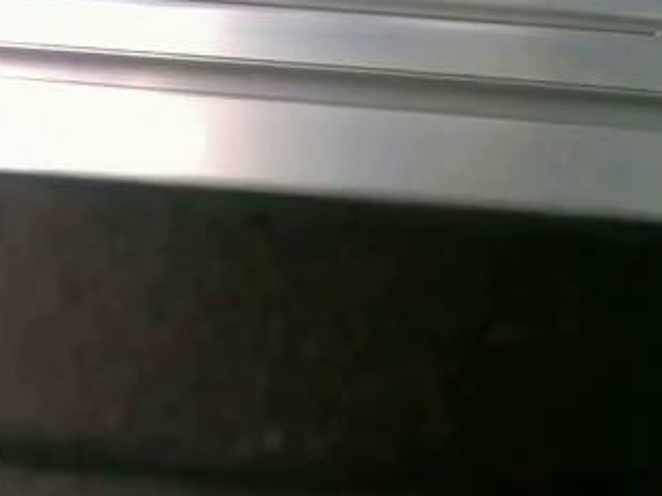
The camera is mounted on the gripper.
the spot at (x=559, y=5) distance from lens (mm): 198
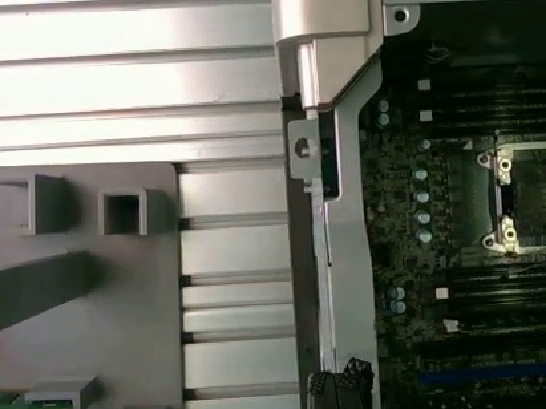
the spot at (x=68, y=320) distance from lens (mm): 373
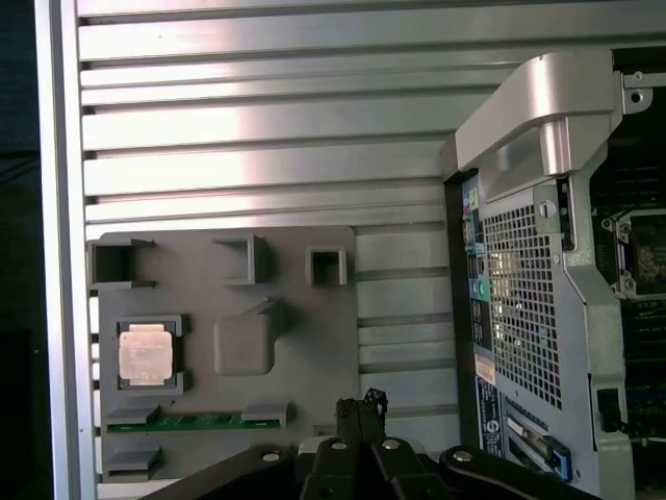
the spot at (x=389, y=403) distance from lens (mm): 355
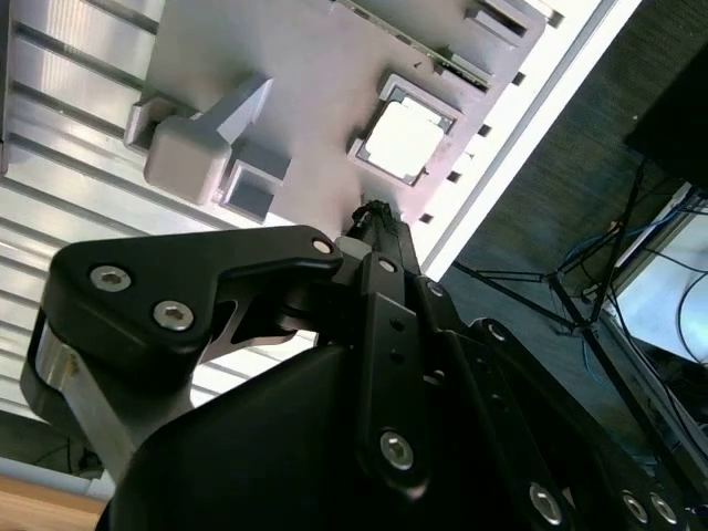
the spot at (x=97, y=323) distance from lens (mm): 70
